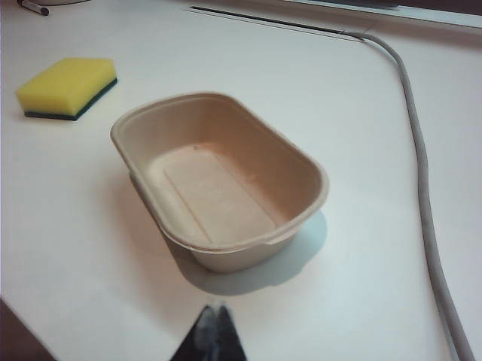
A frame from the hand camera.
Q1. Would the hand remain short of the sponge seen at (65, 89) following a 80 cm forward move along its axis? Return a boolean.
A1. false

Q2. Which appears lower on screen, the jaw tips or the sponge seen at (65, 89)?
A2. the jaw tips

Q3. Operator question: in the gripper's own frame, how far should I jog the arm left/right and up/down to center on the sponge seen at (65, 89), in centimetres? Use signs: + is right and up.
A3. -19.7, -3.3

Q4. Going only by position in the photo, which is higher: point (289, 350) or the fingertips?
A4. the fingertips

